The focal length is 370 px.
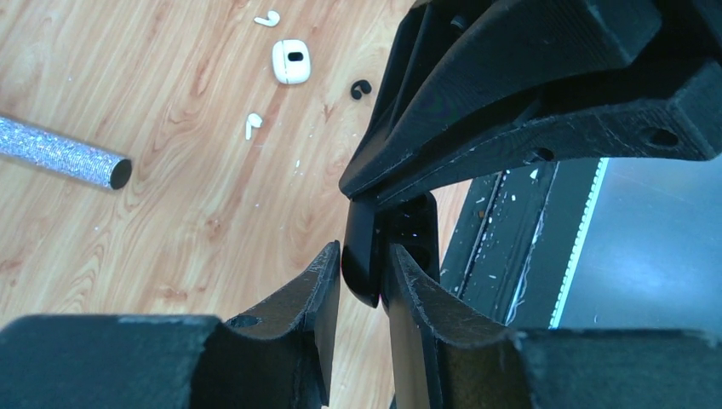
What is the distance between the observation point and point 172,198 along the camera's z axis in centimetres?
43.3

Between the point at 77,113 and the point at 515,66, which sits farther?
the point at 77,113

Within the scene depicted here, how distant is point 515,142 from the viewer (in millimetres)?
108

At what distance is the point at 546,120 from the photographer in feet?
0.313

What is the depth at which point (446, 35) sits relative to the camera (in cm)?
12.8

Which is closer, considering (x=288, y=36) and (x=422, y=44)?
(x=422, y=44)

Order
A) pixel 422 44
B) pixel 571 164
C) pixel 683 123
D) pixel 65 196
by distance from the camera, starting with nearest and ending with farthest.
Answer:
1. pixel 683 123
2. pixel 422 44
3. pixel 65 196
4. pixel 571 164

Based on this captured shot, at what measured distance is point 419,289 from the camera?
9.7 centimetres

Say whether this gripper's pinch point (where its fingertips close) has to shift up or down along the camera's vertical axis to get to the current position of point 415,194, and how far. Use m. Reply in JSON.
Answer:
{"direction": "up", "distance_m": 0.023}

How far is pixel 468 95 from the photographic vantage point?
0.099 metres

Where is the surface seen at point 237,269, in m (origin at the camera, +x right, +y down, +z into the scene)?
(-0.154, 0.072, 0.433)

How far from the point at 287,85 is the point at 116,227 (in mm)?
262

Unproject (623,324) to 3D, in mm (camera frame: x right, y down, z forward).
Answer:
(330, 150, 470)

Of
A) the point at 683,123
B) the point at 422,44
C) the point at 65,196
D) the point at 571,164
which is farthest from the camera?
the point at 571,164

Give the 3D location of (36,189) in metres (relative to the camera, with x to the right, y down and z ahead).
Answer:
(-0.382, -0.021, 0.419)

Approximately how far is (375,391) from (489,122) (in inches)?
16.01

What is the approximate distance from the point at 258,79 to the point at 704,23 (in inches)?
18.02

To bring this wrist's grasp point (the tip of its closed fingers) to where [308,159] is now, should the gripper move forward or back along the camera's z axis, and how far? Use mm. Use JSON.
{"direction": "forward", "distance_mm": 305}

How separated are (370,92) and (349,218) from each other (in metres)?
0.353

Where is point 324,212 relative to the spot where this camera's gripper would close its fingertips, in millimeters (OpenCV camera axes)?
(-51, -12, 300)

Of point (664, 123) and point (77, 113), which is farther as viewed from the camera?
point (77, 113)

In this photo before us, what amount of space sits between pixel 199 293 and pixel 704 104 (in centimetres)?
45.6

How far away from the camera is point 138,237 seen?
425 mm

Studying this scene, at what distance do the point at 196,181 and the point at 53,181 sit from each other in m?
0.161

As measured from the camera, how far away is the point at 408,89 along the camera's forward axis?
0.434 feet

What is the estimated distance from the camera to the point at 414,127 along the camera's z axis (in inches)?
4.59

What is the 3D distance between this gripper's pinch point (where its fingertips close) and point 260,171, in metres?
0.330
